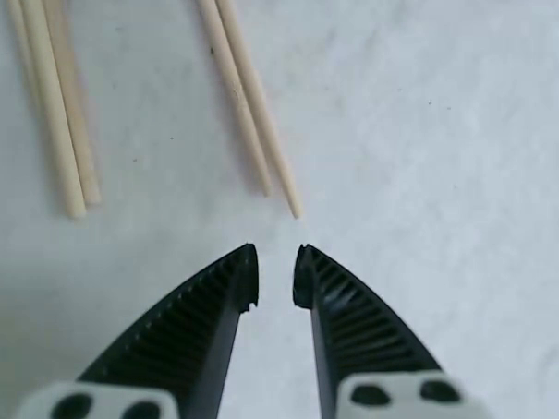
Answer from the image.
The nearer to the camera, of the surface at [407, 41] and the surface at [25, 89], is the surface at [25, 89].
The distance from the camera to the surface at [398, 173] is 172mm.
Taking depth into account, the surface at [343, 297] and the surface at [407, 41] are 119mm apart.
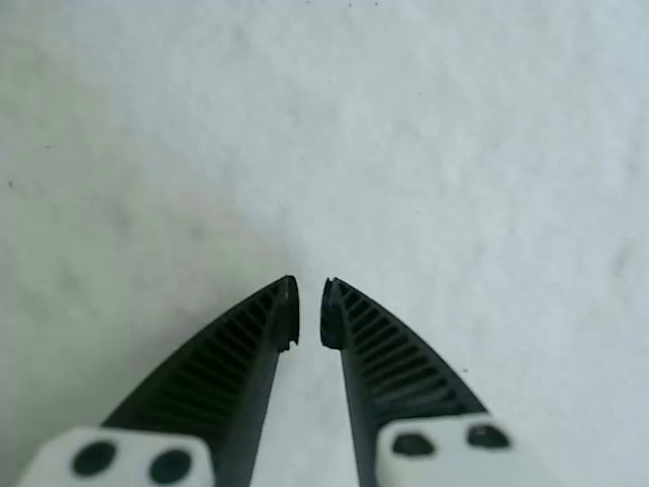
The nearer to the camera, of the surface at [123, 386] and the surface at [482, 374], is the surface at [123, 386].
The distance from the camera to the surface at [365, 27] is 167mm.
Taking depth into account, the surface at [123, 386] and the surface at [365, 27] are 147mm apart.
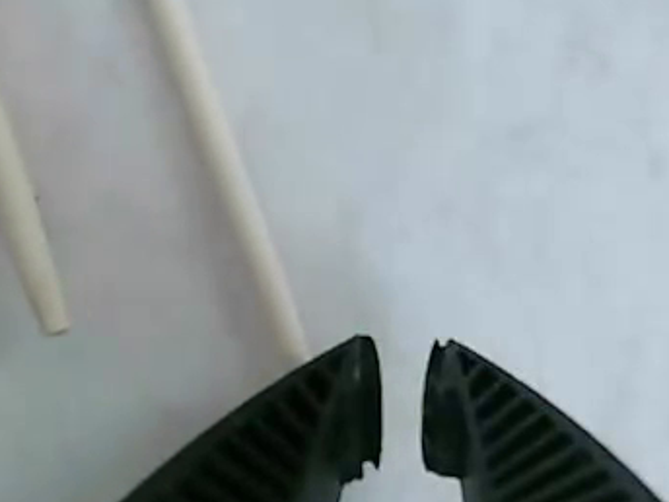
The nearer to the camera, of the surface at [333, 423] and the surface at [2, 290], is the surface at [333, 423].
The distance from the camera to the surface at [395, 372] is 153mm.
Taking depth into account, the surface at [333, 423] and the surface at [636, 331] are 76mm apart.
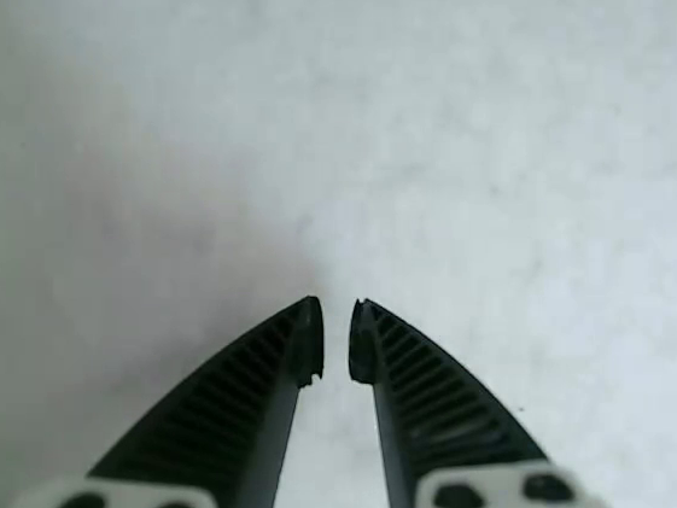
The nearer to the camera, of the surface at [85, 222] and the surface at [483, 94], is the surface at [85, 222].
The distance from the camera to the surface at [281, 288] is 152mm.
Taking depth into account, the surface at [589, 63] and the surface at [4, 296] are 183mm apart.
